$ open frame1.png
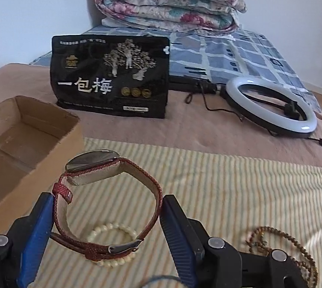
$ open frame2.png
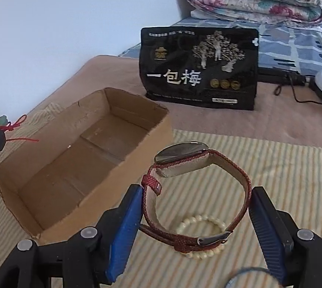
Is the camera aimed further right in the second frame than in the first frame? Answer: no
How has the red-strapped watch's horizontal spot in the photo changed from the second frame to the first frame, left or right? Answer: left
